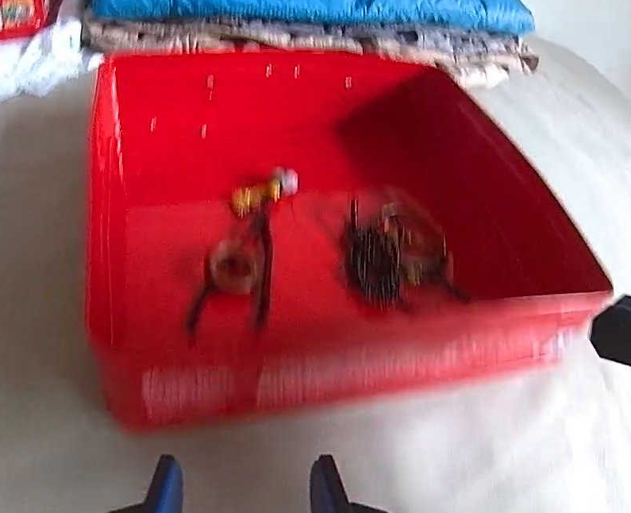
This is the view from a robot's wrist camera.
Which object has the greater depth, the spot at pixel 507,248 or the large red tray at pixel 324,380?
spot at pixel 507,248
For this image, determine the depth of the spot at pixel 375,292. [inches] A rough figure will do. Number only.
11
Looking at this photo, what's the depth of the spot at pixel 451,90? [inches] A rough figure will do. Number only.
13
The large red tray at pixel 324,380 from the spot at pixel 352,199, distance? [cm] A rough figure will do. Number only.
16
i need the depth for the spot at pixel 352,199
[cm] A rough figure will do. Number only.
32
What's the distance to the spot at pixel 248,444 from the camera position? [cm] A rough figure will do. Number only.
20
